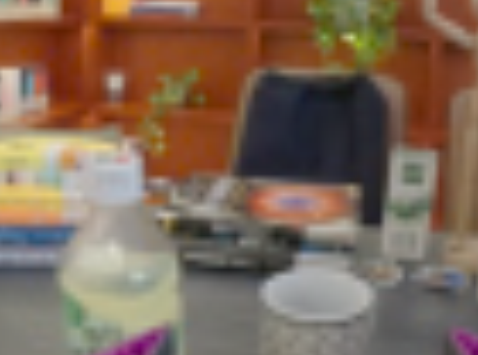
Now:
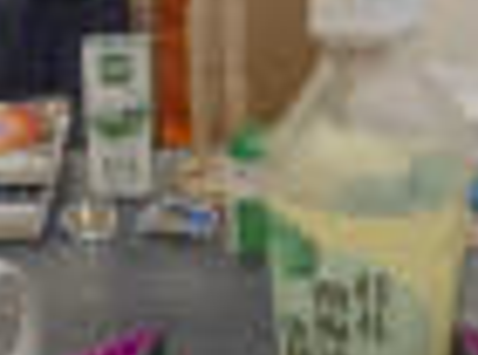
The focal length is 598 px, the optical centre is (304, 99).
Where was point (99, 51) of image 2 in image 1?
[402, 159]
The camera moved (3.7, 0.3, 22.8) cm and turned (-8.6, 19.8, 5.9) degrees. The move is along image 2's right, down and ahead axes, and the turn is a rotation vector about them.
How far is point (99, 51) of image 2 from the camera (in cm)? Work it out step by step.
Match in image 1: (402, 159)
Lens distortion: too large to triangulate
Depth ≈ 44.4 cm
